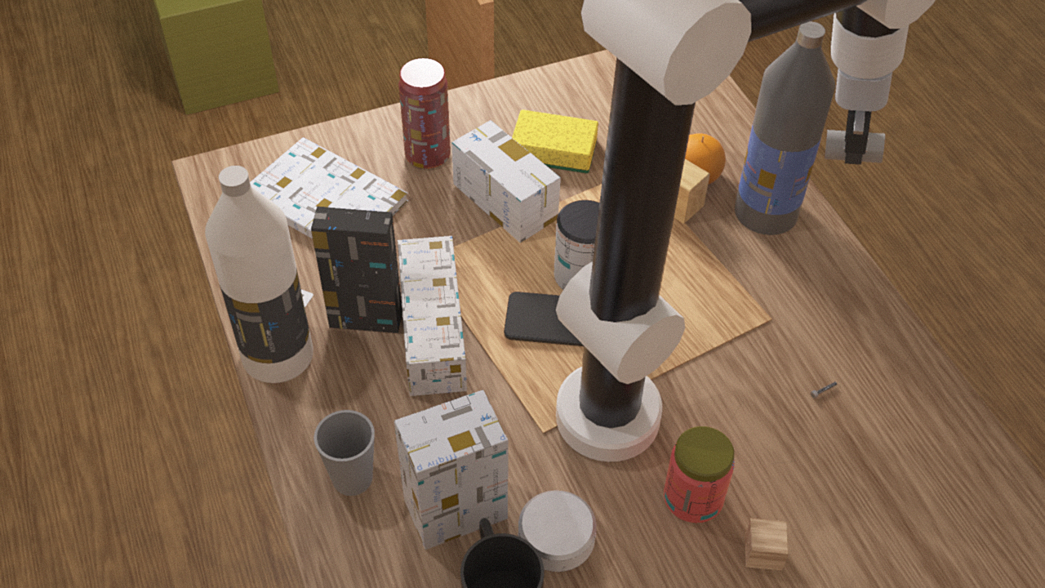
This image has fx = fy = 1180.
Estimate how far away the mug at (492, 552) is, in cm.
121.3
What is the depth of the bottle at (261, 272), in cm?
128.7
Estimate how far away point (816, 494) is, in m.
1.35
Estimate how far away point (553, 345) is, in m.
1.48
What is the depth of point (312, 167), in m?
1.65
